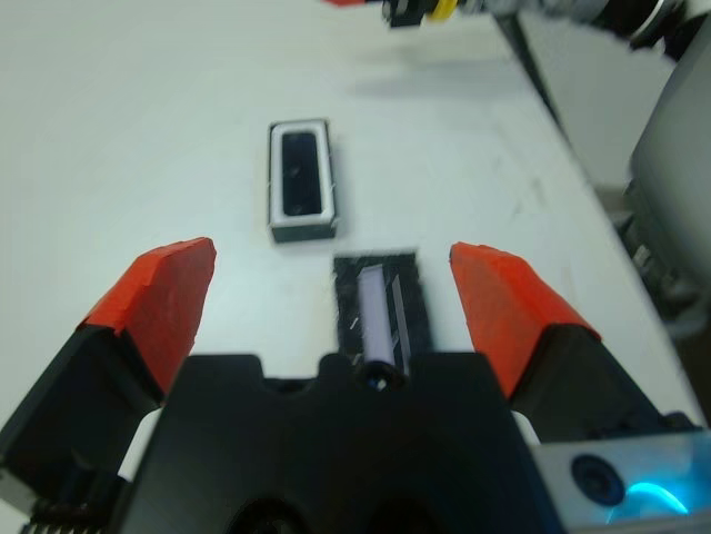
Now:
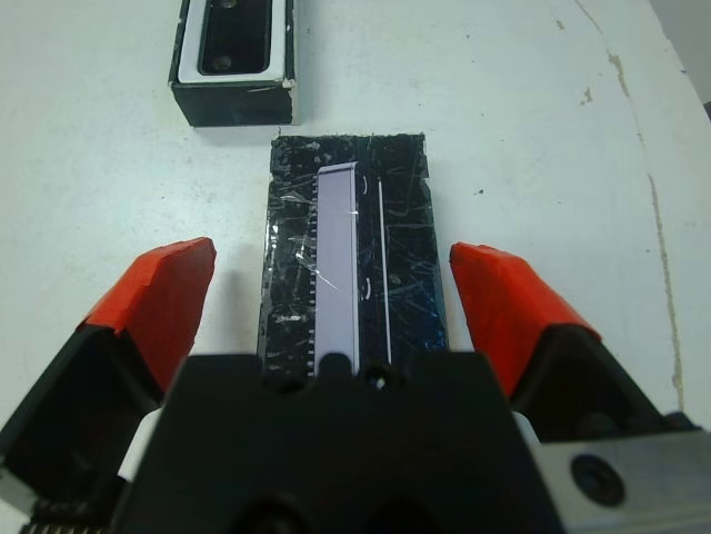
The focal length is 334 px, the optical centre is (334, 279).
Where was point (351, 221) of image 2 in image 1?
[382, 300]
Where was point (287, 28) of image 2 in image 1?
[332, 186]
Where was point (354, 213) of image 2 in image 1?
[384, 294]
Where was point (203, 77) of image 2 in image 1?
[286, 218]
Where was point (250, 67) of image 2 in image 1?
[314, 210]
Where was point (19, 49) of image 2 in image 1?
[148, 191]
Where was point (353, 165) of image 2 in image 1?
[381, 265]
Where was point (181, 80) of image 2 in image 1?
[273, 220]
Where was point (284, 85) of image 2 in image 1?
[335, 220]
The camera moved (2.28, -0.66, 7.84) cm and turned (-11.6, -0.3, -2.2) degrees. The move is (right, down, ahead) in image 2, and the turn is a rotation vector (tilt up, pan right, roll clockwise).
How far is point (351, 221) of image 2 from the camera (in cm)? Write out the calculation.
In image 1: (382, 300)
Lens distortion: small
Corrected for the turn = (382, 300) rotated by (11.6, 0.3, 2.2) degrees = (385, 234)
Disparity in x = 385 - 351 = 34 px
Pixels from centre = 385 - 334 = 51 px
Depth = (focal length * move right - pixels from centre * move ahead) / disparity = (334 * 2.28 - 51 * 7.84) / 34 = (761.52 - 399.84) / 34 = 361.68 / 34 = 10.6 cm
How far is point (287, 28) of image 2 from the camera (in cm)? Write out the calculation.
In image 1: (332, 186)
Lens distortion: small
Corrected for the turn = (332, 186) rotated by (11.6, 0.3, 2.2) degrees = (339, 108)
Disparity in y = 108 - 28 = 80 px
Pixels from centre = 108 - 279 = -171 px
Depth = (focal length * move down - pixels from centre * move ahead) / disparity = (334 * (-0.66) - (-171) * 7.84) / 80 = (-220.44 - (-1340.64)) / 80 = 1120.2 / 80 = 14.0 cm
